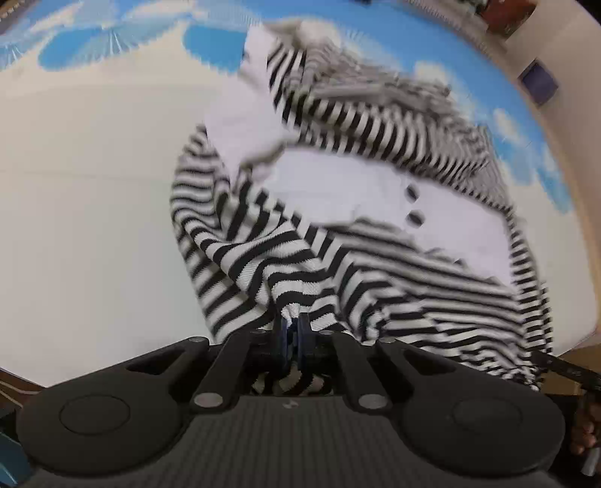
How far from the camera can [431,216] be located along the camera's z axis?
299 mm

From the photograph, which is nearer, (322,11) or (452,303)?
(452,303)

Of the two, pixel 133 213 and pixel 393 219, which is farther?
pixel 393 219

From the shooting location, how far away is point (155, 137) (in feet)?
0.811

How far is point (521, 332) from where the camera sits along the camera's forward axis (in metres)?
0.287

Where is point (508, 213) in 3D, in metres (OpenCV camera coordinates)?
(0.363, -0.062, 0.367)

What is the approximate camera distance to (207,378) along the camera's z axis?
0.067m

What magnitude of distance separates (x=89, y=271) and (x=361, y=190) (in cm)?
27.0

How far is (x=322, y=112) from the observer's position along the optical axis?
277 mm

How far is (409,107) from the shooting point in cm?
30.6

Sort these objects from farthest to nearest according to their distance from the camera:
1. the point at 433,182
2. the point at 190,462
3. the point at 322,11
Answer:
1. the point at 322,11
2. the point at 433,182
3. the point at 190,462

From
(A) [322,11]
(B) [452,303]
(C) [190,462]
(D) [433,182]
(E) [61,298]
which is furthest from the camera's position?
(A) [322,11]

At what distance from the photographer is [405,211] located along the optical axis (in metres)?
0.285

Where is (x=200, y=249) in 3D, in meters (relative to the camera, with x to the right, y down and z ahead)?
(-0.073, -0.001, 0.209)

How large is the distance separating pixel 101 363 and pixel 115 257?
3.52 inches

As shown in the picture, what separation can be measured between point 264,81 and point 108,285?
0.967 ft

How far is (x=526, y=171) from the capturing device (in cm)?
48.6

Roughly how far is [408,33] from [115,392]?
933mm

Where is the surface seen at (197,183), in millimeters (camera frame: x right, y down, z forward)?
(-86, -59, 232)

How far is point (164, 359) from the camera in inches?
3.04

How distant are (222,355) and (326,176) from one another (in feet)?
0.747

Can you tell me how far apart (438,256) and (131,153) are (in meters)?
0.335
